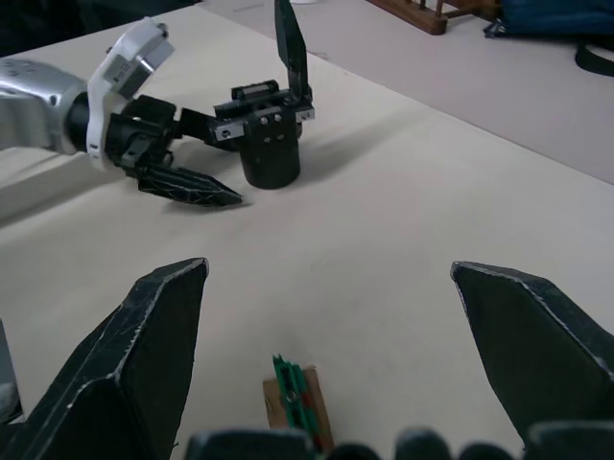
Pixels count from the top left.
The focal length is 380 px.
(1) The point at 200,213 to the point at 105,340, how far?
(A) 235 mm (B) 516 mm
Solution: (A) 235 mm
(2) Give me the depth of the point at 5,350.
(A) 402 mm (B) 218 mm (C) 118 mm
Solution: (B) 218 mm
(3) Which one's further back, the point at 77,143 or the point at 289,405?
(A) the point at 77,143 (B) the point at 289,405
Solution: (A) the point at 77,143
